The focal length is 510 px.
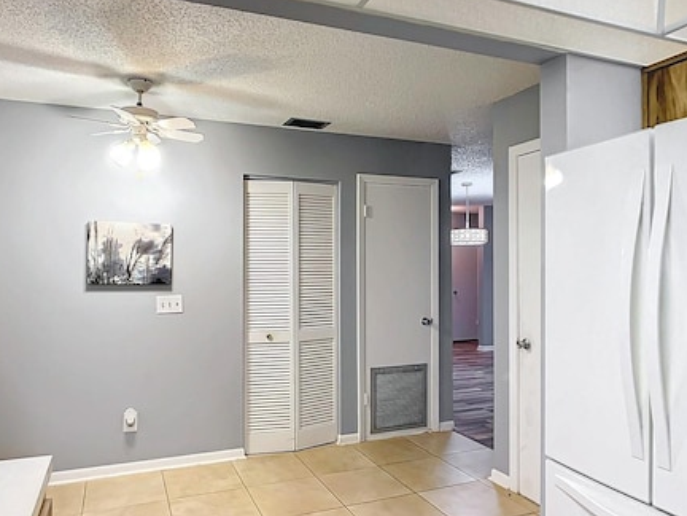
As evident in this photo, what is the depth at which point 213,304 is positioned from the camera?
366 centimetres

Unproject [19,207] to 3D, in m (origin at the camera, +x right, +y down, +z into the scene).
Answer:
(-2.09, -0.32, 3.16)

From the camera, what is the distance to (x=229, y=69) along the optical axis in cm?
272

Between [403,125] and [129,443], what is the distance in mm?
3004

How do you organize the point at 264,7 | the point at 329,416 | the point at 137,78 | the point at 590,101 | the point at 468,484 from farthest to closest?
1. the point at 329,416
2. the point at 468,484
3. the point at 137,78
4. the point at 590,101
5. the point at 264,7

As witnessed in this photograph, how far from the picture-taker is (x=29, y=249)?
3.18 metres

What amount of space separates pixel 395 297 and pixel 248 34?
2555 millimetres

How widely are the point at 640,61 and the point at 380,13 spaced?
1.12m

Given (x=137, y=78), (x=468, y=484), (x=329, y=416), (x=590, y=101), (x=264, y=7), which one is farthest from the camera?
(x=329, y=416)

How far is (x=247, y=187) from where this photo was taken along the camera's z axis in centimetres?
384

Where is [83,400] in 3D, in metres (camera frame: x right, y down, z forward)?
(-1.74, 0.95, 3.30)

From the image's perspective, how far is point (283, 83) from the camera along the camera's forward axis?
2944 mm

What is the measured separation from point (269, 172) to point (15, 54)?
5.89ft

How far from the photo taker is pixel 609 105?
6.96 ft

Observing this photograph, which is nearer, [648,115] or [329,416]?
[648,115]

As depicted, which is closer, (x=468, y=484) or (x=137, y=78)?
(x=137, y=78)

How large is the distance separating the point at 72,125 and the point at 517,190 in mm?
2934

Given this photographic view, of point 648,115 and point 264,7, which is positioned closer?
point 264,7

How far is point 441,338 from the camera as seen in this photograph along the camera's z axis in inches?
176

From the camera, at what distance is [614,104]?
2.13 m

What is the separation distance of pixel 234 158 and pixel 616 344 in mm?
2875

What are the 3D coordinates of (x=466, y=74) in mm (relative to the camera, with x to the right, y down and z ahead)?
(669, -1007, 2850)

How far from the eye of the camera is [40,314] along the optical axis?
3201mm
